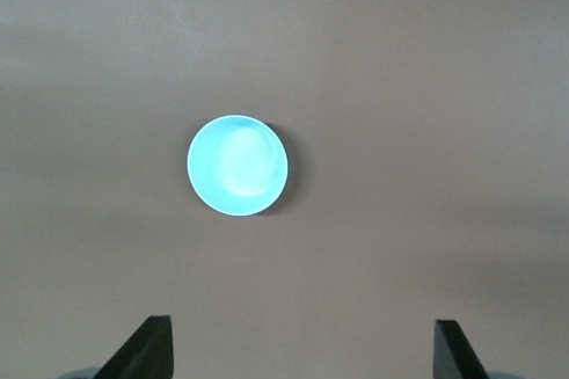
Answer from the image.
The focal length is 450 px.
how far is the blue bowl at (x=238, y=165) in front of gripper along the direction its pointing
405 mm
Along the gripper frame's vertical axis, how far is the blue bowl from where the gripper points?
Up 15 mm
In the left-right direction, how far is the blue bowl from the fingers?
Left 109 mm
